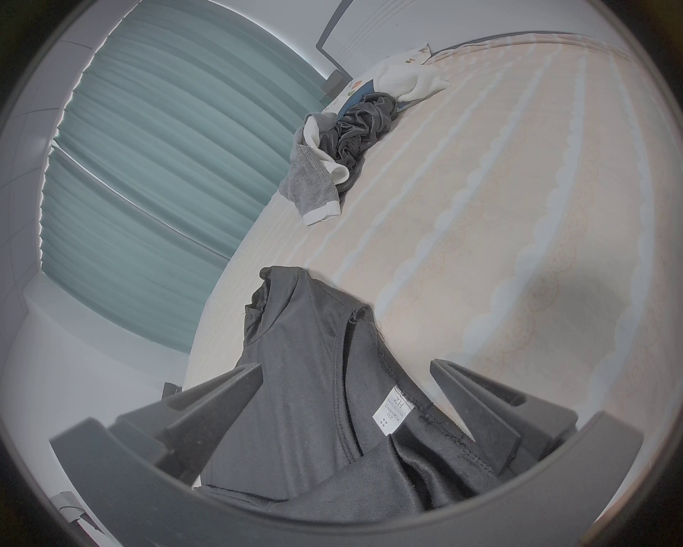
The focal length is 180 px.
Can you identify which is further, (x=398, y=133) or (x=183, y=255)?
(x=183, y=255)

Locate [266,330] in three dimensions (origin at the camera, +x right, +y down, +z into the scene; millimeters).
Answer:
(-119, 91, 276)

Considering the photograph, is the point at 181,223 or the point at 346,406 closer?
the point at 346,406

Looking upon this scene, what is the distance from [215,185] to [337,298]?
1.60 meters

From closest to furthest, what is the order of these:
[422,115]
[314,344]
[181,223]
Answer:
[314,344] → [422,115] → [181,223]

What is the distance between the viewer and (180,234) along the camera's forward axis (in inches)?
50.17

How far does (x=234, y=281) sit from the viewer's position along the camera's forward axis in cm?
70.8

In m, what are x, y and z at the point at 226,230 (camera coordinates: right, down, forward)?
(-0.998, -0.370, 1.427)

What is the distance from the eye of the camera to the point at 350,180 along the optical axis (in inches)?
12.13

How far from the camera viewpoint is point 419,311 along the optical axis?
0.431 ft

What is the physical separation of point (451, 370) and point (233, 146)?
66.65 inches

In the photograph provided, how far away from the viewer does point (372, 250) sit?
199 millimetres

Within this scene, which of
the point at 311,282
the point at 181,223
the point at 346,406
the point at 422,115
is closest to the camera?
the point at 346,406

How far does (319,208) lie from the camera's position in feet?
1.03

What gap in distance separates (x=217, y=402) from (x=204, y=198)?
5.618ft

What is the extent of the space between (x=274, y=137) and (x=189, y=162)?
0.70m

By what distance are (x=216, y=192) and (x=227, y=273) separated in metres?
0.74

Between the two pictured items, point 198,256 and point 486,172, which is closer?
point 486,172

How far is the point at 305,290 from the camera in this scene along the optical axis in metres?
0.24

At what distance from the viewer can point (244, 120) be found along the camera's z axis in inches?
40.81

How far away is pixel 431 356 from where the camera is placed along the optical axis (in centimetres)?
11.0

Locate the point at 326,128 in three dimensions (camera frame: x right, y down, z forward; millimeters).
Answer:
(-31, -294, 316)

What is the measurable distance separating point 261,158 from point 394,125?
131.7 cm
